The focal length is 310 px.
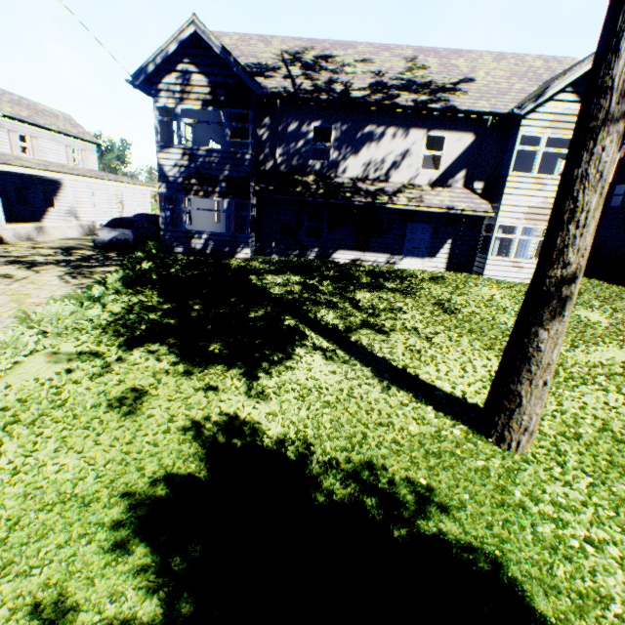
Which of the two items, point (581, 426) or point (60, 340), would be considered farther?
point (60, 340)

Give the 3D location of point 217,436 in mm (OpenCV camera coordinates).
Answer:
(-1495, 1940, 4906)

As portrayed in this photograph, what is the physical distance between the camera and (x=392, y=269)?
14391 millimetres

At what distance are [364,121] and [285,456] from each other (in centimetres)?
1425

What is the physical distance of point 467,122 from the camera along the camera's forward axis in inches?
535

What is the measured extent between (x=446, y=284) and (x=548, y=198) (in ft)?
19.0

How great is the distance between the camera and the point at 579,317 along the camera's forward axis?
1070cm

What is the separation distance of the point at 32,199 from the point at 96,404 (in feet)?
82.0

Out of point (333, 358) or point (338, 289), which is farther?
point (338, 289)

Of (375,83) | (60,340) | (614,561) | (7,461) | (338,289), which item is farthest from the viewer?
(375,83)

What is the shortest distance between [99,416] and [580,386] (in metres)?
9.45

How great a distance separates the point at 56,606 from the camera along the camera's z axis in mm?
2859

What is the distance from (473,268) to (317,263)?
25.2 feet

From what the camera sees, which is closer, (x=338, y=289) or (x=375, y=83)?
(x=338, y=289)

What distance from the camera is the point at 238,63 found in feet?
39.0

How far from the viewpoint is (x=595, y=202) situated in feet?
13.5

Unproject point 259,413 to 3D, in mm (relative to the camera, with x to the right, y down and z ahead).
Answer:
(-915, 1738, 5375)

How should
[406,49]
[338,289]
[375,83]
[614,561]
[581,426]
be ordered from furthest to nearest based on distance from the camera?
[406,49] → [375,83] → [338,289] → [581,426] → [614,561]

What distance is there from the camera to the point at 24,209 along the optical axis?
874 inches

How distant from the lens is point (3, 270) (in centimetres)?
1105

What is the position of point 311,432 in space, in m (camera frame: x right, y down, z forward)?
(-0.02, 1.96, 5.13)

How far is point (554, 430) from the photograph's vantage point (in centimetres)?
560

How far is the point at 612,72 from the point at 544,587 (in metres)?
5.99
